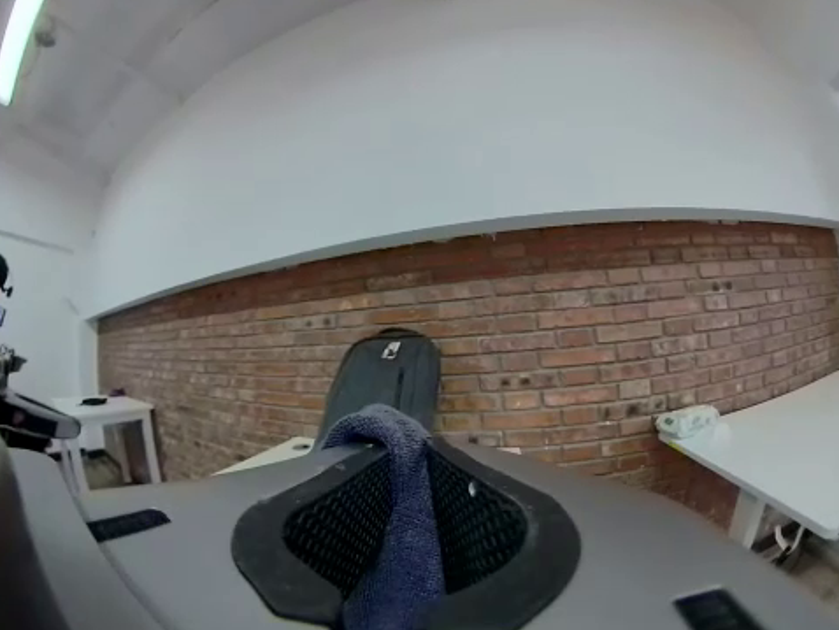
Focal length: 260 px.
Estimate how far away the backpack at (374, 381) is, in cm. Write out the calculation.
True span ≈ 30.1 cm
Edge pixels: (331, 386), (441, 375)
Apparent span = √((441 − 331)² + (386 − 375)²) = 111 px
Distance from the camera = focal length × true span / apparent span = 260 × 30.1 / 111 = 70.5 cm
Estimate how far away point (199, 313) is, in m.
1.18
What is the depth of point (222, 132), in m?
1.08
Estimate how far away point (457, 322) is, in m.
0.82
